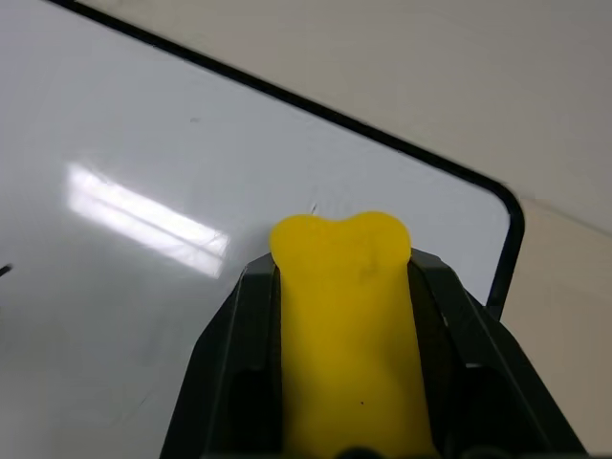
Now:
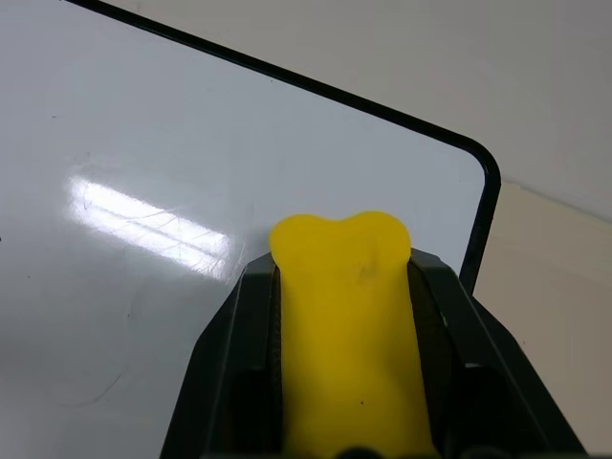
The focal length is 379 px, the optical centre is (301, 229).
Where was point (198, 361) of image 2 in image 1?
on the gripper
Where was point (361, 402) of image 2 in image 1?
moved
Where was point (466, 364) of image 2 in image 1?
on the gripper
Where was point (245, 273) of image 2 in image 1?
on the gripper
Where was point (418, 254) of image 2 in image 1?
on the gripper
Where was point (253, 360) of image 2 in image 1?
on the gripper
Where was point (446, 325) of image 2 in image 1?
on the gripper
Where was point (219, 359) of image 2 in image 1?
on the gripper
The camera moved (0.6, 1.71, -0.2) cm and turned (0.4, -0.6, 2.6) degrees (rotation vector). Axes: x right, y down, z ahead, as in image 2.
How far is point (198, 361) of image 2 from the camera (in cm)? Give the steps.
In image 1: it moves with the camera, so can't triangulate
Estimated depth ≈ 6.4 cm
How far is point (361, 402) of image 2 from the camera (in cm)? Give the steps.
In image 1: it moved, so can't triangulate
Estimated depth ≈ 7.4 cm
